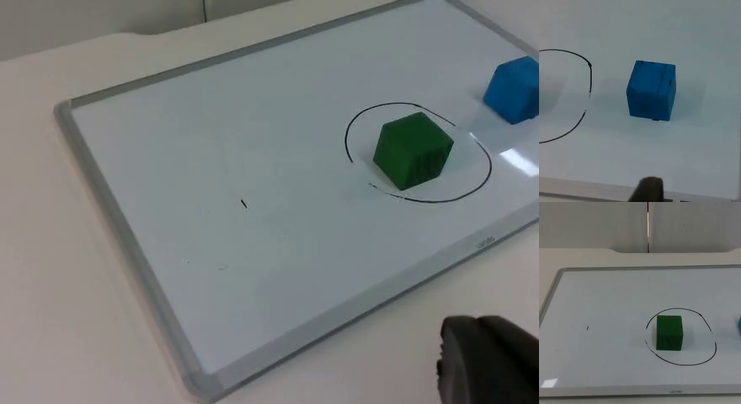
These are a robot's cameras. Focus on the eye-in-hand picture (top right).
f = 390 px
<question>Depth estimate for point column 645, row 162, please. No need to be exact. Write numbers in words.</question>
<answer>four hundred thirty-two millimetres</answer>
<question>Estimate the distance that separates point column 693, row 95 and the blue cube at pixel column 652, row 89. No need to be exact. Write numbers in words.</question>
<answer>seventy-seven millimetres</answer>
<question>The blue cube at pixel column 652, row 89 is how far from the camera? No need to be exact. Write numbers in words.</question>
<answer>four hundred thirty-three millimetres</answer>
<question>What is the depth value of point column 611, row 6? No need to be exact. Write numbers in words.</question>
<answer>six hundred twenty-one millimetres</answer>
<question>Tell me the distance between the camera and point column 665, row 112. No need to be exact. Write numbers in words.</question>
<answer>four hundred fifty-two millimetres</answer>
